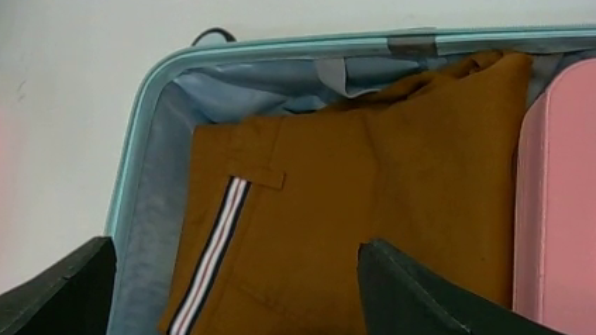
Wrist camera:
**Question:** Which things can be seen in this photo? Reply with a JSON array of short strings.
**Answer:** ["folded brown cloth with a striped band", "open container with a fabric lining", "pink object with rounded corners", "two dark gripper fingers", "pale surface"]

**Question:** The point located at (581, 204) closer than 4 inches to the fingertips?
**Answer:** no

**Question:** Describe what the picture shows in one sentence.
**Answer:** A folded piece of fabric with a striped band lies inside an open, fabric-lined case, with a pink object at the right and two dark gripper fingers in the foreground.

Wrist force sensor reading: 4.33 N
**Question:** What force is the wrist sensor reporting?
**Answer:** The wrist sensor is reporting a force of 4.33 N.

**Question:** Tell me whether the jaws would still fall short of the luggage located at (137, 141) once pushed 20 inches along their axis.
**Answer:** no

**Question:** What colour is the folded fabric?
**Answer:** Brown

